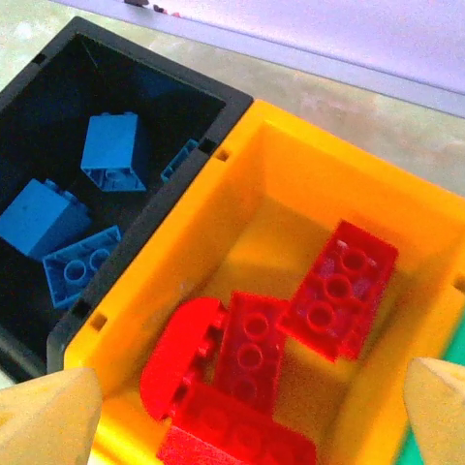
Operator: To keep the red lego at pixel (332, 310) from colliding with the blue lego at pixel (44, 218), which sideways direction in the image should it not be moved, left or right?
Robot: left
Operator: If this photo were flipped upside down, would the blue lego at pixel (44, 218) appear above the red lego at pixel (332, 310)?
Robot: no
Operator: To have a horizontal scan of the image reach the red lego at pixel (332, 310) only after the blue lego at pixel (44, 218), should it begin at the right or left edge?
Robot: left
Operator: If the photo is rotated 90 degrees clockwise, which ends up farther left: the red lego at pixel (332, 310) or the blue lego at pixel (44, 218)?
Robot: the red lego
